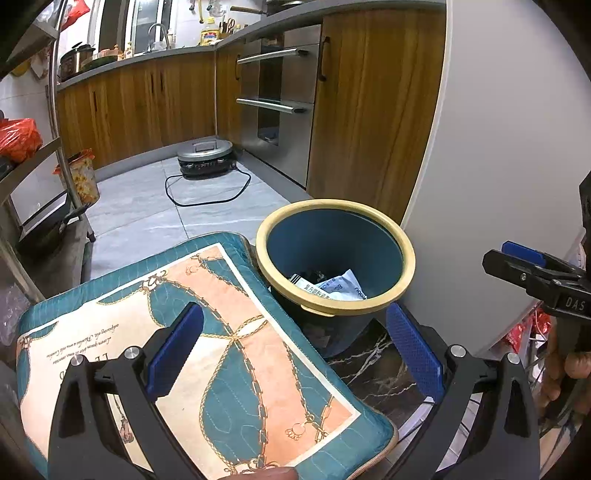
The picture puts pixel (217, 155) at a depth of 111.0 centimetres.
For pixel (371, 290) versus pixel (181, 93), the deeper object is pixel (181, 93).
Given pixel (140, 130) and pixel (298, 174), the farther one from the lens is pixel (140, 130).
A string stretched from pixel (298, 174) to pixel (217, 155) would measure 55.7 centimetres.
Checking pixel (261, 113) against pixel (450, 96), the farther from the camera turns out to be pixel (261, 113).
The straight-line distance between pixel (140, 130) and pixel (181, 93) is 36.0 centimetres.
